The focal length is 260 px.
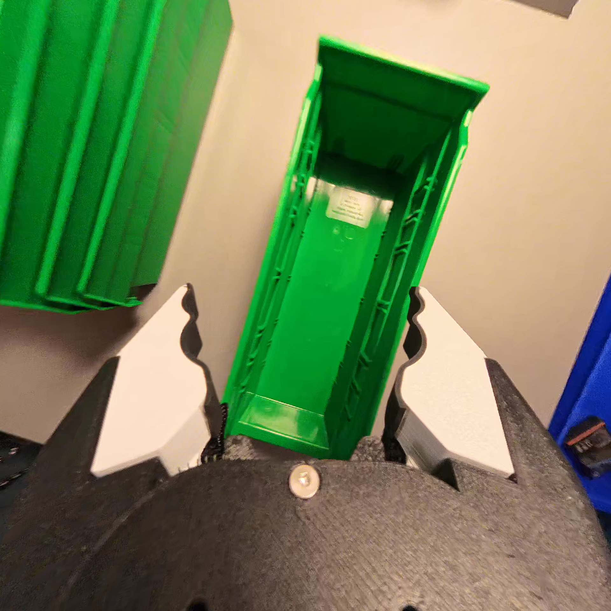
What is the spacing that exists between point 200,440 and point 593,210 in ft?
1.25

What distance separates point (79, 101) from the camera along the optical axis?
0.13 meters

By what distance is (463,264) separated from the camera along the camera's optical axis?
0.26 meters

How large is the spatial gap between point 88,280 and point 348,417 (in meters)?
0.21

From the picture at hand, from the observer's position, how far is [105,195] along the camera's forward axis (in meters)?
0.16

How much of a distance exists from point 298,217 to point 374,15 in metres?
0.21

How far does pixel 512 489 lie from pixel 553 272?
0.30 metres

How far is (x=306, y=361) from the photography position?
0.27 m

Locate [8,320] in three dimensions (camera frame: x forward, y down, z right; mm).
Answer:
(280, 16, -324)

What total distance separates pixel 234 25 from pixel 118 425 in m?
0.35

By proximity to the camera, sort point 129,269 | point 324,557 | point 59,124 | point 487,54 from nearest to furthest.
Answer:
point 324,557, point 59,124, point 129,269, point 487,54

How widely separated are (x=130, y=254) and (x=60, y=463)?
0.627ft

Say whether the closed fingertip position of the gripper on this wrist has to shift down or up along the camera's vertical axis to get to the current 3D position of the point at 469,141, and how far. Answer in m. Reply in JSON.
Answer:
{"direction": "up", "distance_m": 0.145}

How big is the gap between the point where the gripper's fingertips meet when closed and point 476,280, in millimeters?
206

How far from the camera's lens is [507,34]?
240mm

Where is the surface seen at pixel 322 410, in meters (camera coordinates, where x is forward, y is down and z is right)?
(0.272, 0.111, 0.018)

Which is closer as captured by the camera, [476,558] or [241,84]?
[476,558]

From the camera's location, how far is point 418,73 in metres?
0.15

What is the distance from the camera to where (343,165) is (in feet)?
0.82

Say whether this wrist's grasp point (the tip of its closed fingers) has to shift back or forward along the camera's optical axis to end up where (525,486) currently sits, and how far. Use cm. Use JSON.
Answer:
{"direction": "back", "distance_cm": 9.9}

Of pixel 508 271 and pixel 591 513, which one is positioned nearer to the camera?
pixel 591 513

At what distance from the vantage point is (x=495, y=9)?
0.24 metres

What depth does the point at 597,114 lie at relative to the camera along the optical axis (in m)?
0.24

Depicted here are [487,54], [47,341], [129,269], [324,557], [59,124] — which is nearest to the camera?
[324,557]

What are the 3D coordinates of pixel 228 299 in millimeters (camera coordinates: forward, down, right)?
(271, -6, -82)

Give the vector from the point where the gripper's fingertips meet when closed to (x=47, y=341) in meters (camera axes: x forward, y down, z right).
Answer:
(0.128, 0.054, -0.281)

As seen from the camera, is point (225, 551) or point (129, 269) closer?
point (225, 551)
